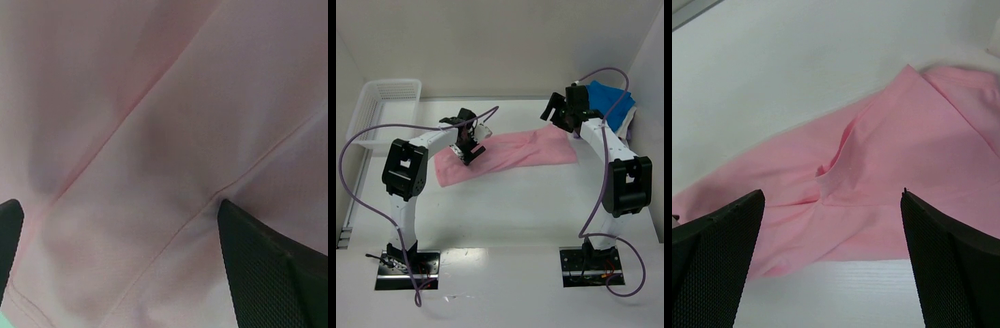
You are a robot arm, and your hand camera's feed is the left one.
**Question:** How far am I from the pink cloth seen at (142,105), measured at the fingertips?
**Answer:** around 4.3 centimeters

